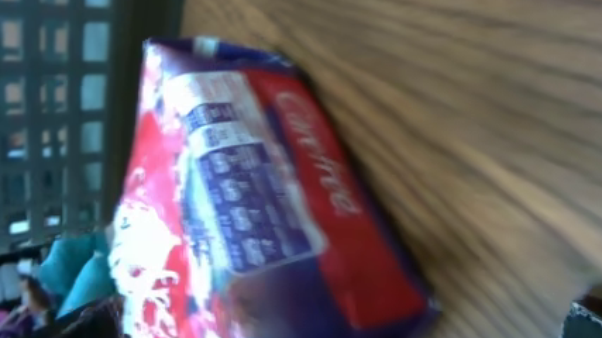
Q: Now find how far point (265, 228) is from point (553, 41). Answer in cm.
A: 8.2 cm
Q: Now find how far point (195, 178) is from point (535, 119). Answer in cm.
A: 9.0 cm
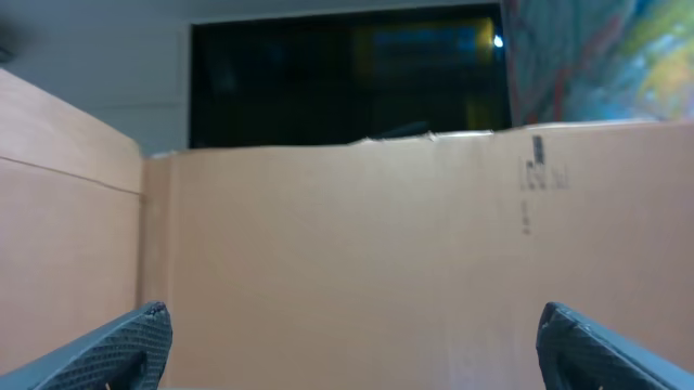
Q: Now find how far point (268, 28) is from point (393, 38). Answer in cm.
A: 100.1 cm
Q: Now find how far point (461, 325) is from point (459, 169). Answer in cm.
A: 35.6 cm
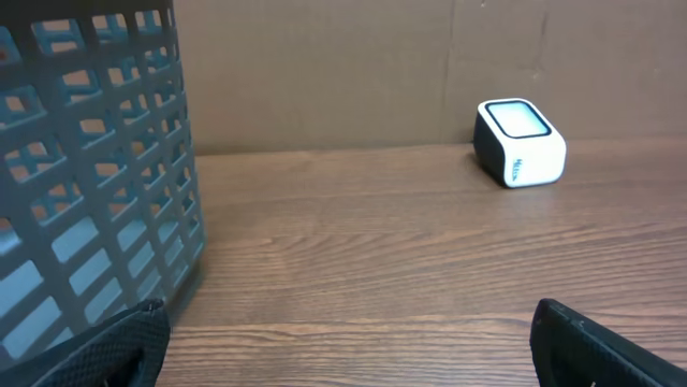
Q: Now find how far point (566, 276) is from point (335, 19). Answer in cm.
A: 46.3 cm
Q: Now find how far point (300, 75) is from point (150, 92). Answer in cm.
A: 37.7 cm
